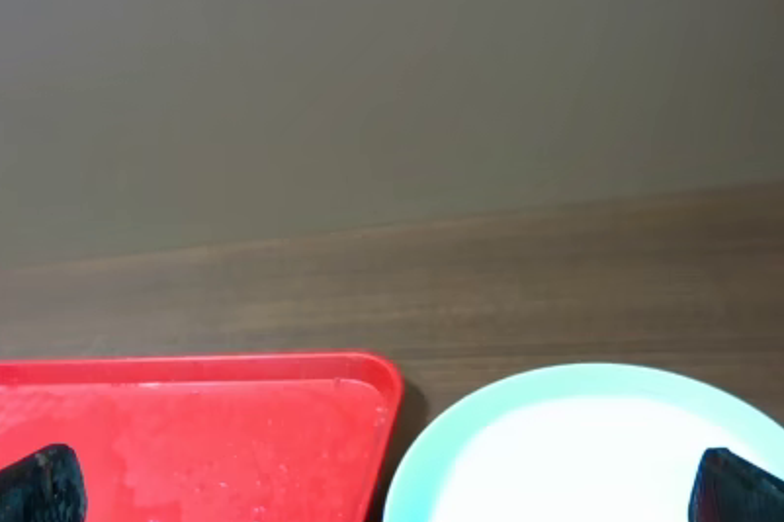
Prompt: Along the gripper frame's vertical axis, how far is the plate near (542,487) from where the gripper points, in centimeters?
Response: Move the gripper 16.6 centimeters down.

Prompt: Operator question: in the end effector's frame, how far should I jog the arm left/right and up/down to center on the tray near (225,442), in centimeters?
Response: Go 10.2 centimeters left and 20.5 centimeters down.

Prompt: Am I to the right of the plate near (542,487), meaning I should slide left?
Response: No

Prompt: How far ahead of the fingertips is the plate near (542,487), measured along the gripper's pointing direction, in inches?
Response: That'd be 6.3 inches.

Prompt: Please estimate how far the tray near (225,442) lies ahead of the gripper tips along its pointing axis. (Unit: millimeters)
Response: 234 millimeters more.

